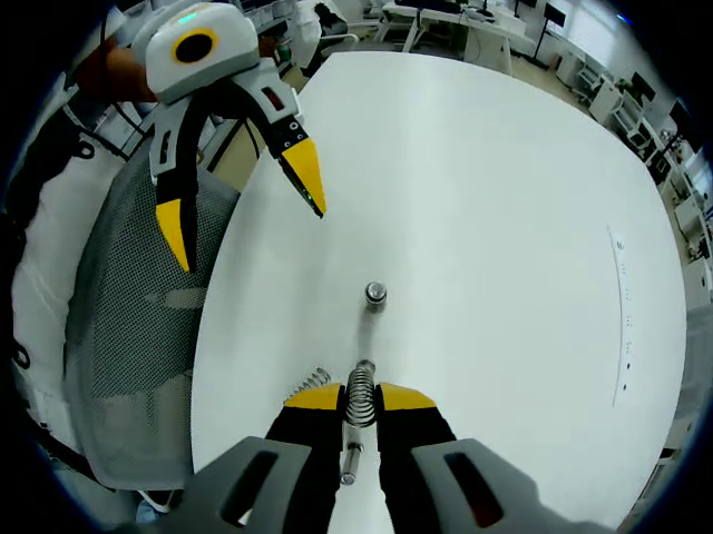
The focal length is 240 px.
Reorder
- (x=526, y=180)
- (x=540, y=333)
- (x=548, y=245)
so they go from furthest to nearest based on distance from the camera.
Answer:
(x=526, y=180), (x=548, y=245), (x=540, y=333)

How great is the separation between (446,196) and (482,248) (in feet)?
0.240

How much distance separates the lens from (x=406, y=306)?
0.214 meters

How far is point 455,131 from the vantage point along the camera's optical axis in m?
0.279

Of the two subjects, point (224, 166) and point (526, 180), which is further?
point (224, 166)

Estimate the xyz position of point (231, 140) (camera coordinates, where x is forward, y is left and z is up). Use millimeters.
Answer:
(1393, 1008, 1047)

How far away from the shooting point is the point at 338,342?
209 millimetres

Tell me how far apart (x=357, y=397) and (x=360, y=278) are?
0.445 feet

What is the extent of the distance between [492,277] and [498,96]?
417 millimetres

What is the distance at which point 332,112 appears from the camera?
30.9 centimetres

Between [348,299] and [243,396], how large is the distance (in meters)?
0.152

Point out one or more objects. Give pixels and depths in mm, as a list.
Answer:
- spring (358,404): 97 mm
- pin (352,454): 164 mm

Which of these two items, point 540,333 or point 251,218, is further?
point 251,218

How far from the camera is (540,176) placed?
0.817 ft

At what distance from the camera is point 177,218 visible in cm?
10.8

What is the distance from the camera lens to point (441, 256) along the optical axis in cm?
22.5

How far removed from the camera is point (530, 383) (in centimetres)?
17.7

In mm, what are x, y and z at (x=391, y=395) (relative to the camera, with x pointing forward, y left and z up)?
(94, -13, -53)
